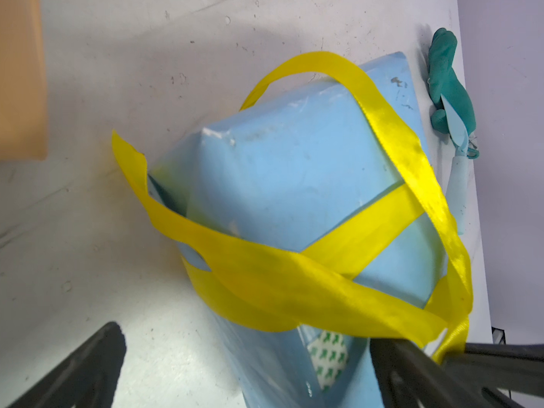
<question>The point at (511, 14) is how far from the camera?
[1] 505 millimetres
[2] 234 millimetres</question>
<answer>[1] 505 millimetres</answer>
<question>In this picture, how far from the camera is the point at (120, 134)?
[1] 195 millimetres
[2] 117 millimetres
[3] 324 millimetres
[4] 538 millimetres</question>
<answer>[2] 117 millimetres</answer>
<question>What's the depth of the point at (119, 249) in this frame?
[1] 117 millimetres
[2] 1105 millimetres
[3] 522 millimetres
[4] 247 millimetres</question>
<answer>[1] 117 millimetres</answer>
<question>What's the distance to the point at (309, 373) from the camera position?
[1] 84 millimetres
[2] 170 millimetres</question>
<answer>[1] 84 millimetres</answer>
<question>nearer the camera? the point at (194, 301) or the point at (113, 73)
[1] the point at (113, 73)
[2] the point at (194, 301)</question>
<answer>[1] the point at (113, 73)</answer>
<question>Based on this photo, what's the distance between the point at (120, 134) and the point at (511, 14)?
[1] 387 millimetres
[2] 717 millimetres</question>
<answer>[2] 717 millimetres</answer>
